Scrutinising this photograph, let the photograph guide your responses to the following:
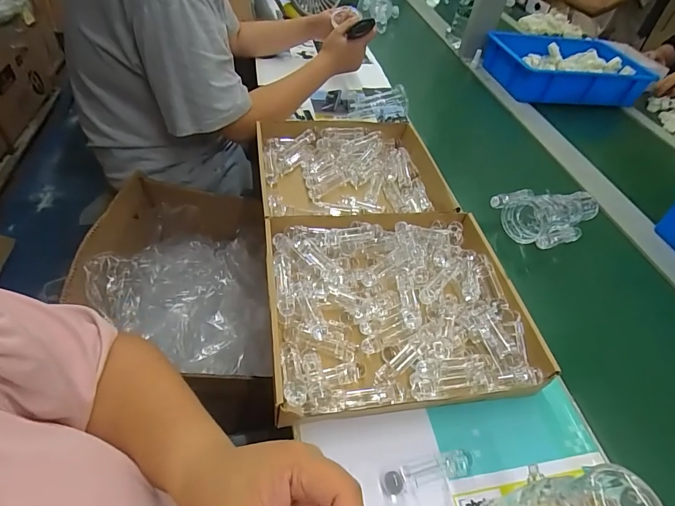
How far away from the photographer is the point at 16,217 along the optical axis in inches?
62.48

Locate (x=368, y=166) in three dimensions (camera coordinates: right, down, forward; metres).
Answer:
(0.058, -0.161, 0.728)

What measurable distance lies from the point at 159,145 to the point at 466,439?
2.506 ft

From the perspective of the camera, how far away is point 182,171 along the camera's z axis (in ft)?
2.80

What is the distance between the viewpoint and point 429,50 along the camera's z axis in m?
1.42

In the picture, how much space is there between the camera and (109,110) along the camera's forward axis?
769 millimetres

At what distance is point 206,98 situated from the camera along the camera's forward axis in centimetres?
67.8

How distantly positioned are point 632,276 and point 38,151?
217.3cm

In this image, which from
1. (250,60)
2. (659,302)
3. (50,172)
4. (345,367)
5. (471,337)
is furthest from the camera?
(50,172)

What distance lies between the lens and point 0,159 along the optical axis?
1.64 m

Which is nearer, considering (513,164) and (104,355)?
(104,355)

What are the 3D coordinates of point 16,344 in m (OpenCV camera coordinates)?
(-0.188, 0.053, 0.229)

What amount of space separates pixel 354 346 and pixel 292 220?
0.20 m

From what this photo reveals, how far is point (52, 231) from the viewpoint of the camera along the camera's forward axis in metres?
1.57

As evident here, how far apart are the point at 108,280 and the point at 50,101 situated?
179.6 centimetres

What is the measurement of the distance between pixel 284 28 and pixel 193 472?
3.310ft

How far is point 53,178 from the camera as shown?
66.62 inches

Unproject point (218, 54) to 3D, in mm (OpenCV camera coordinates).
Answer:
(-202, -337, 665)

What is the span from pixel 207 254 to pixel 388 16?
1127mm

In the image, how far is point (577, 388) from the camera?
883 millimetres

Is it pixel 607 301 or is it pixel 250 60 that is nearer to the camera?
pixel 607 301

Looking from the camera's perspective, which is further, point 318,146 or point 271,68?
point 271,68

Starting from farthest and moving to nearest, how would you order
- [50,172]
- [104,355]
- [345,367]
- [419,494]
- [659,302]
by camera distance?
[50,172] > [659,302] > [345,367] > [419,494] > [104,355]
